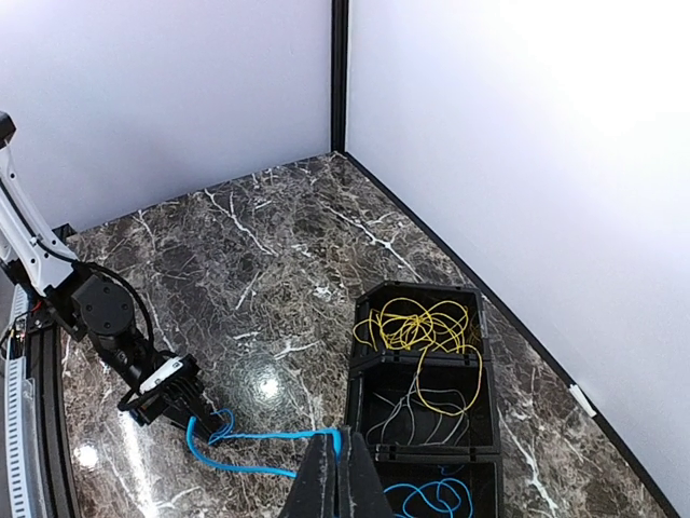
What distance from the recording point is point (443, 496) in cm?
37.1

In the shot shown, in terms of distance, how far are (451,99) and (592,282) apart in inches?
14.40

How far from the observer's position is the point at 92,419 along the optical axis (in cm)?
42.0

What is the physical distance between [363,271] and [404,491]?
0.364 metres

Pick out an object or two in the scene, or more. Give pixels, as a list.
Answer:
- blue cable (268, 434)
- yellow cable (421, 324)

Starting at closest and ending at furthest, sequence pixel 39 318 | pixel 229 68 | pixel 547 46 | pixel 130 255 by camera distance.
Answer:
pixel 547 46, pixel 39 318, pixel 130 255, pixel 229 68

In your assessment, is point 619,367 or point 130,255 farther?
point 130,255

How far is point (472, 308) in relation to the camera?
1.644 ft

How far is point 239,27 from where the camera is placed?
0.652m

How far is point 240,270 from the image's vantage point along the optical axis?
0.632 meters

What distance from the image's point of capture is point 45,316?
1.732 ft

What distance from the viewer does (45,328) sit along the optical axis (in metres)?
0.513

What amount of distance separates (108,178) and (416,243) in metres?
0.685

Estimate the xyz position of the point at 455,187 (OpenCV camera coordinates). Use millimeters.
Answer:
(216, -131, 632)

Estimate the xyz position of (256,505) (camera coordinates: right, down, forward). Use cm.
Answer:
(-9.4, 29.1, 36.7)

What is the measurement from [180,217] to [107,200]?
8.37 inches

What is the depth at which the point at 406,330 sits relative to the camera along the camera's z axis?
1.721ft

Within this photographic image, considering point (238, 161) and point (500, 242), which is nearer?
point (500, 242)
